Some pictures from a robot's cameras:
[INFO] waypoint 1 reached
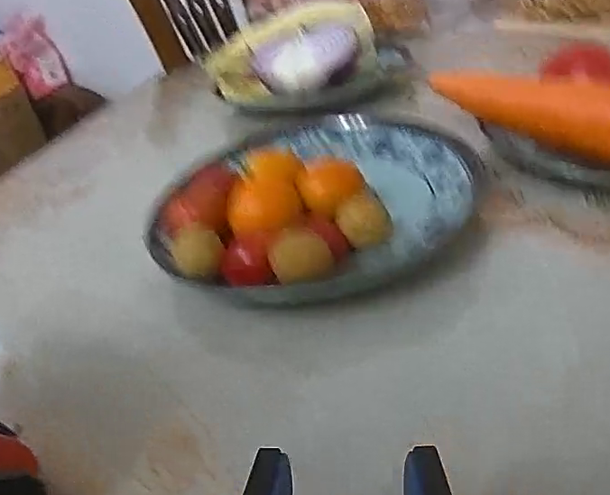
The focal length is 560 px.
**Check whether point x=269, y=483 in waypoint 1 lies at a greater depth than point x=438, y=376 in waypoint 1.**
No.

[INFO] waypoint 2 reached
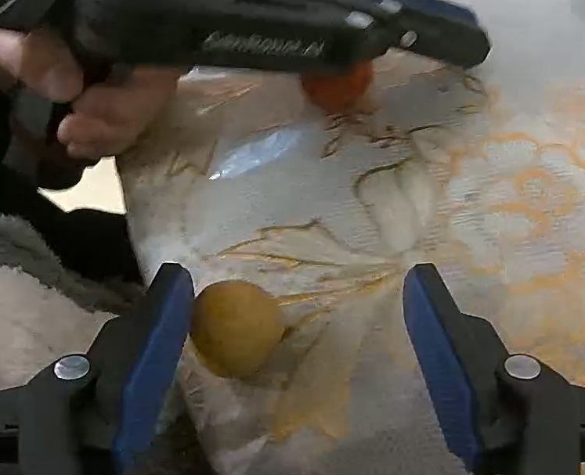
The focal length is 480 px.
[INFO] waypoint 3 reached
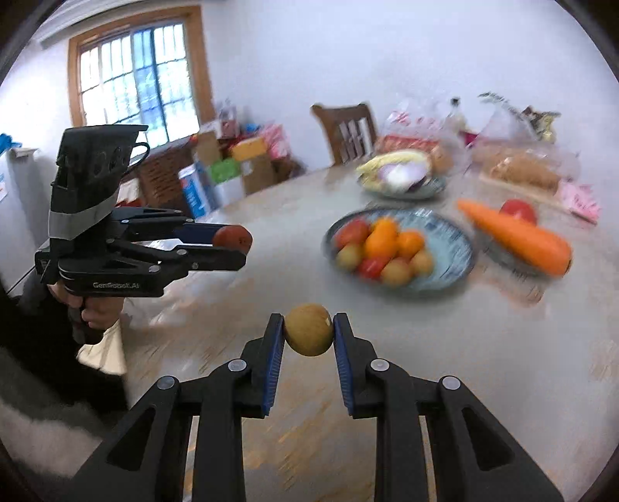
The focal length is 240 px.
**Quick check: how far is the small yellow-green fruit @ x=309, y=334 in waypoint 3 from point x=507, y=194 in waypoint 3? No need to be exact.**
56 cm.

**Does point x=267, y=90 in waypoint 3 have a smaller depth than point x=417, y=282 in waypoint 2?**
No.

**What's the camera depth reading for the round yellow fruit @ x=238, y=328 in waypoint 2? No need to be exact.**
12 cm.

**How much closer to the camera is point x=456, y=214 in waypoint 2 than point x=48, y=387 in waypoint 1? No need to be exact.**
8 cm.

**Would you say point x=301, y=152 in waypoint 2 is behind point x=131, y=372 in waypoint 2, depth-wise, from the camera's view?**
Yes.

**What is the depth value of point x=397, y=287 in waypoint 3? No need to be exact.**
19 cm.

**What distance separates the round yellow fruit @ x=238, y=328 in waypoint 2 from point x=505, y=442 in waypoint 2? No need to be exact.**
7 cm.

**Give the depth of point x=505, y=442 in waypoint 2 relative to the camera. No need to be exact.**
7 cm.

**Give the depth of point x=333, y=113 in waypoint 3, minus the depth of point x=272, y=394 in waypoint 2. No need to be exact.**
67 cm.

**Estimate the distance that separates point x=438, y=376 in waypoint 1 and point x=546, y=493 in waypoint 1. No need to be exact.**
6 cm.

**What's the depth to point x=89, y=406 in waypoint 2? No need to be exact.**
8 cm.

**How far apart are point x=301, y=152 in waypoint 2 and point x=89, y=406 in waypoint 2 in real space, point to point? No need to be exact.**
13 cm.

